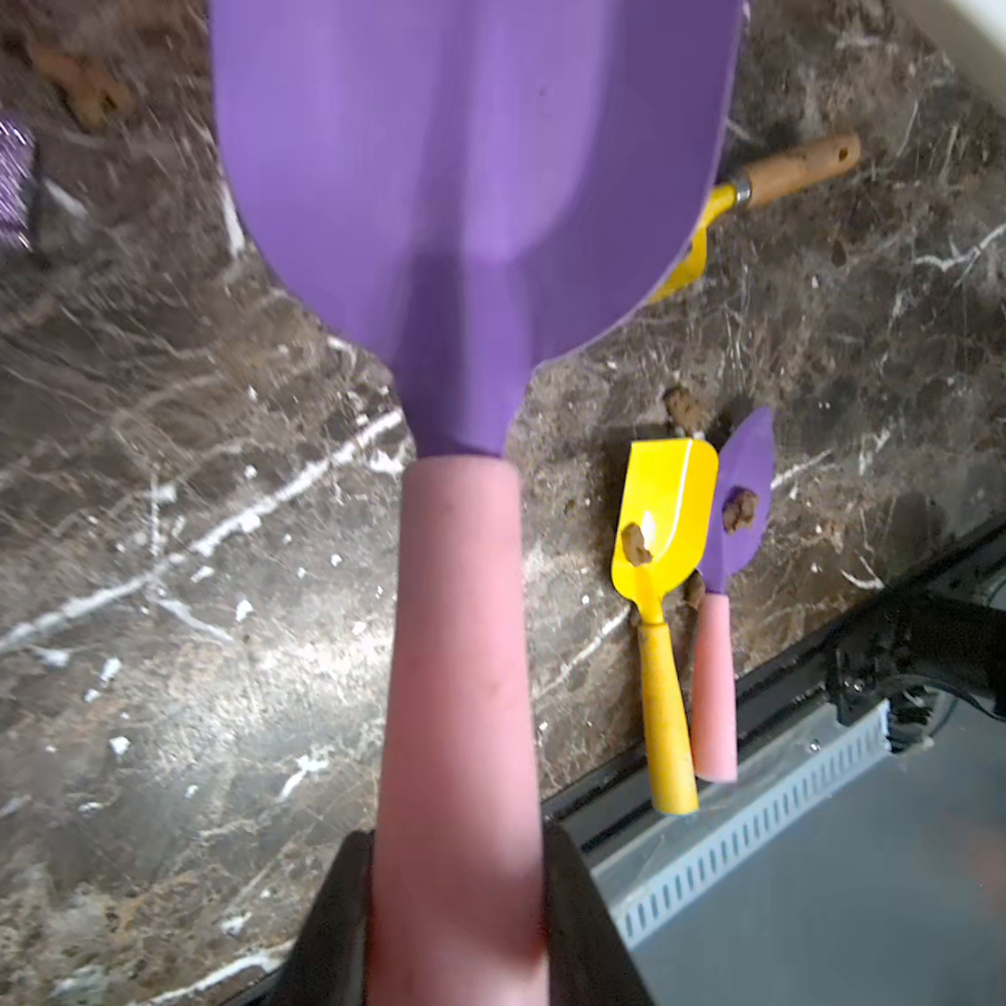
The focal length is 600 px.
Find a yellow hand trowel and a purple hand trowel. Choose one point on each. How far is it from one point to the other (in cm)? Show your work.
Yellow hand trowel: at (674, 467), depth ≈ 34.4 cm
Purple hand trowel: at (472, 152), depth ≈ 9.2 cm
Offset across the image ≈ 13.1 cm
Depth offset = 34.4 - 9.2 = 25.2 cm
Total distance = √(offset across the image² + depth offset²) = √(13.1² + 25.2²) = 28.4 cm
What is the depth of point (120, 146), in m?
0.224
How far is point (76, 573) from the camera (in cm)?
23.3
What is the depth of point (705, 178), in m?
0.084
